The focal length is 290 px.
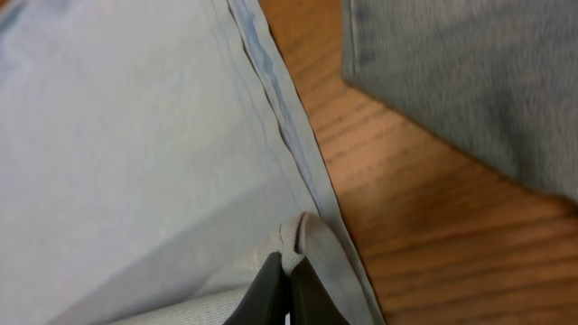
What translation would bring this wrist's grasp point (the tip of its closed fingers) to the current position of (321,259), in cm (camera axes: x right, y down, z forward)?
(1.9, 1.6, 5.7)

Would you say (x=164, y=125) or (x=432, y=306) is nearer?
(x=432, y=306)

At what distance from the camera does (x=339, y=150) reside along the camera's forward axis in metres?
0.153

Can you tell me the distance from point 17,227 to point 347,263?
0.886ft

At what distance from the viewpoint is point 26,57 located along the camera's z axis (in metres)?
0.242

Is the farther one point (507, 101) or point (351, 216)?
point (351, 216)

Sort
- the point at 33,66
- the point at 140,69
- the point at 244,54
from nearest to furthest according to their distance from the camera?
1. the point at 244,54
2. the point at 140,69
3. the point at 33,66

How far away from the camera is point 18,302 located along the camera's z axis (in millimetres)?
238

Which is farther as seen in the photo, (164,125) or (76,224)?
(76,224)

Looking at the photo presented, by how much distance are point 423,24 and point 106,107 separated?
210 mm

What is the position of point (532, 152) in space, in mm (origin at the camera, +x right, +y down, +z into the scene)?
(94, -3, 111)

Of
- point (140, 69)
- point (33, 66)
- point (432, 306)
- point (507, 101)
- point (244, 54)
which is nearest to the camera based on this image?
point (507, 101)

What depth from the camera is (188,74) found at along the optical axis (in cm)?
18.6

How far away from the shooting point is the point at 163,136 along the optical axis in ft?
0.630

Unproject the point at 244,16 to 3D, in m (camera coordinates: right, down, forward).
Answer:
(-0.025, -0.086, 0.174)

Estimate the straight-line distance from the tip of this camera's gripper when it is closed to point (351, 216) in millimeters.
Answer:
65

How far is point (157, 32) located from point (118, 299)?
0.185 meters

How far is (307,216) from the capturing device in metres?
0.157

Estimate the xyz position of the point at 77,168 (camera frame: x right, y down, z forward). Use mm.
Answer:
(-158, 5, 219)

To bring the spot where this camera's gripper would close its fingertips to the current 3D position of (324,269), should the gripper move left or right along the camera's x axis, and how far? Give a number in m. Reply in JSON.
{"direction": "right", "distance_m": 0.020}

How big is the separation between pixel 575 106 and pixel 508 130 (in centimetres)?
2.0

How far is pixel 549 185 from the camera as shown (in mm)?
110

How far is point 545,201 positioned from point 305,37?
0.136 metres

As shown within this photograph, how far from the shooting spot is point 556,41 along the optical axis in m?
0.107

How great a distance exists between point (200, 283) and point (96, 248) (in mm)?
91

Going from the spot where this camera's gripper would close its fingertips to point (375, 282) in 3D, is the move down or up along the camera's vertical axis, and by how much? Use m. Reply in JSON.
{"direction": "down", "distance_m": 0.025}

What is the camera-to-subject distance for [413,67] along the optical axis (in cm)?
12.8
